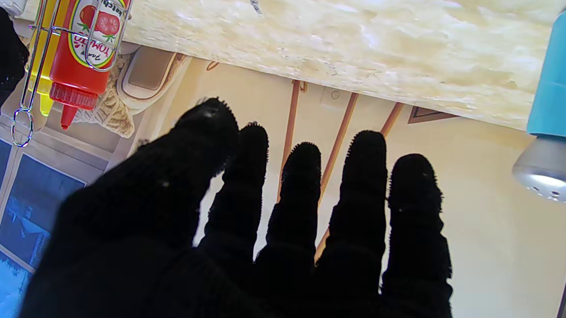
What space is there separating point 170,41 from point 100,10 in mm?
238

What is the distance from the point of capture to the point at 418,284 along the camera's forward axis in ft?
0.321

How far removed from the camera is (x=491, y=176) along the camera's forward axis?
38.6 cm

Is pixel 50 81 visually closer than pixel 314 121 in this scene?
Yes

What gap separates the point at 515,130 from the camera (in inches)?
15.08

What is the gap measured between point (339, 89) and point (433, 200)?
353mm

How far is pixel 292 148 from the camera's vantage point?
48.8 centimetres

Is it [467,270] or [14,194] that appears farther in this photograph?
[14,194]

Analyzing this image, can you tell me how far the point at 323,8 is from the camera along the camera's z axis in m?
0.213

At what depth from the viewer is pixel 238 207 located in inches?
4.42

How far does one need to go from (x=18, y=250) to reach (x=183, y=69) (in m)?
0.573

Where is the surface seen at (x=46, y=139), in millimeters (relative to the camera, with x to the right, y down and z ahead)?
(-553, -45, 610)

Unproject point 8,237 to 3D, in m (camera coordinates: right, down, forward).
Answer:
(-0.655, 0.188, 0.613)

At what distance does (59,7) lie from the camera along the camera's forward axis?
0.777ft

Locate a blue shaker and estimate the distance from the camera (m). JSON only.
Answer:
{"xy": [560, 106], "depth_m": 0.133}

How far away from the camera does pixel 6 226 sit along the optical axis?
0.618m

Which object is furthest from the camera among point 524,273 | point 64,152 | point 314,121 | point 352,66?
point 64,152

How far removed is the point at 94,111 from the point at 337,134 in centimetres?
51.2
